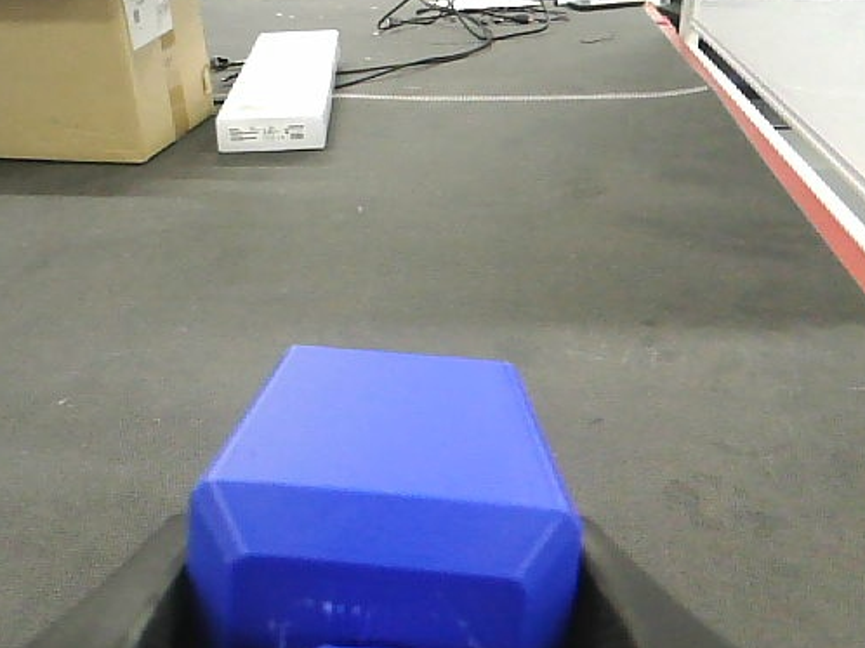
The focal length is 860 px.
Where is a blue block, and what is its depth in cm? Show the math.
Location: (381, 508)
Opposite edges: (190, 576), (575, 578)
Span in the image = sqrt((575 - 190)^2 + (578 - 576)^2) = 385 px
Actual span: about 4.5 cm
Depth = focal length * actual span / span in the image = 860 * 4.5 / 385 = 10.1 cm
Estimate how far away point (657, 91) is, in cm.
131.6
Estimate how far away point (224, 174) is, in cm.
105.6
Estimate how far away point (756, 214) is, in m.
0.88
